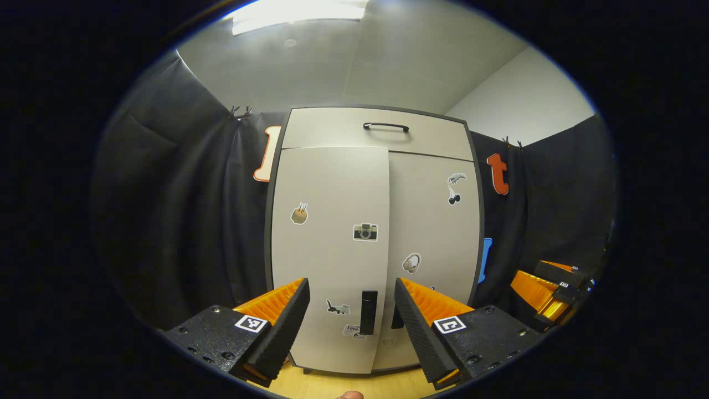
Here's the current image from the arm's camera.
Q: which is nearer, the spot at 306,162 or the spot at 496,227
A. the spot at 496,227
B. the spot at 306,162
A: B.
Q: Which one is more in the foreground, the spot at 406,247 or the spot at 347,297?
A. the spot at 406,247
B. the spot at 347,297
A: B.
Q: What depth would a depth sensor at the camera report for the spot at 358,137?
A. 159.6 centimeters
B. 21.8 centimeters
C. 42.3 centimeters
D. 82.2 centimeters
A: C.
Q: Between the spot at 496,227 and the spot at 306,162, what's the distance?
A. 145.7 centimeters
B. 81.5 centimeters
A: B.
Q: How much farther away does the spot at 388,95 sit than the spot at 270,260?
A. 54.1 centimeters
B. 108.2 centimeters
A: B.
